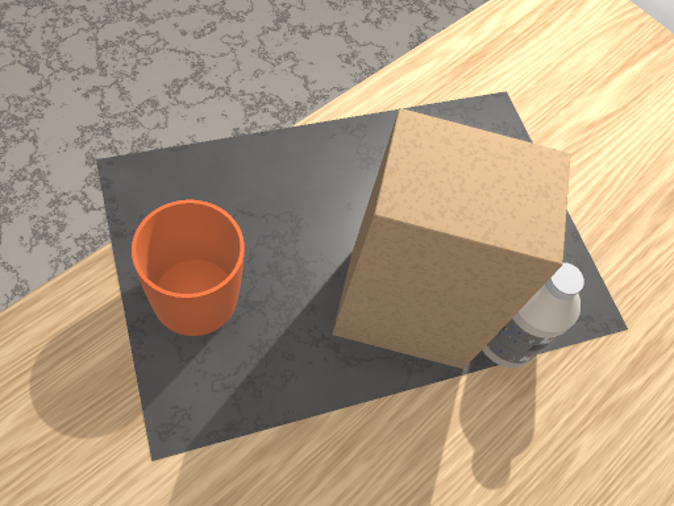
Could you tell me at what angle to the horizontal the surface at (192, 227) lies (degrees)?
About 87°.
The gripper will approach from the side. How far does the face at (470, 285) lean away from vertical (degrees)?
About 0°.
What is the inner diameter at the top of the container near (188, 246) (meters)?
About 0.090m.
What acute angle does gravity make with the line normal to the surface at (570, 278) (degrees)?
About 0°.
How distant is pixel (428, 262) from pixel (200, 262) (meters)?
About 0.282m.
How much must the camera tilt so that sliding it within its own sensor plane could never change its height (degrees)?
About 28°.
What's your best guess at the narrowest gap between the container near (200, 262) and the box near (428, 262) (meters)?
About 0.097m.
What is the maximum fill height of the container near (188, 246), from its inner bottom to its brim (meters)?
About 0.105m.
